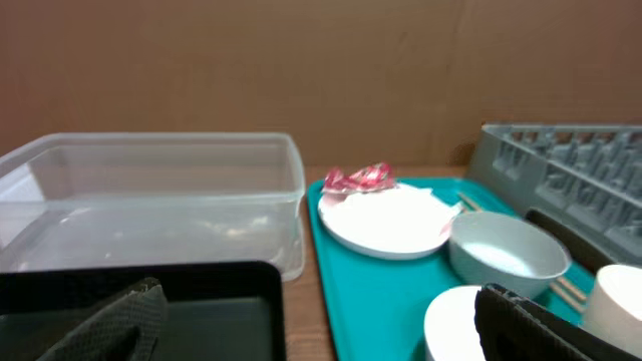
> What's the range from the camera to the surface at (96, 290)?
Approx. 296 mm.
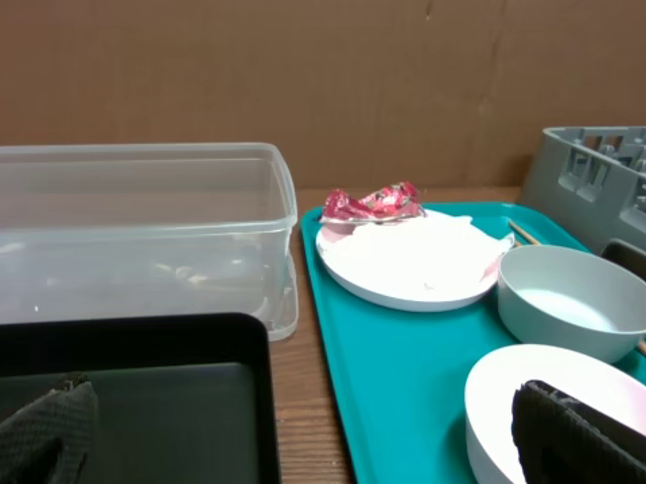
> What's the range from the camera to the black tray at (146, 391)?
Approx. 295 mm.
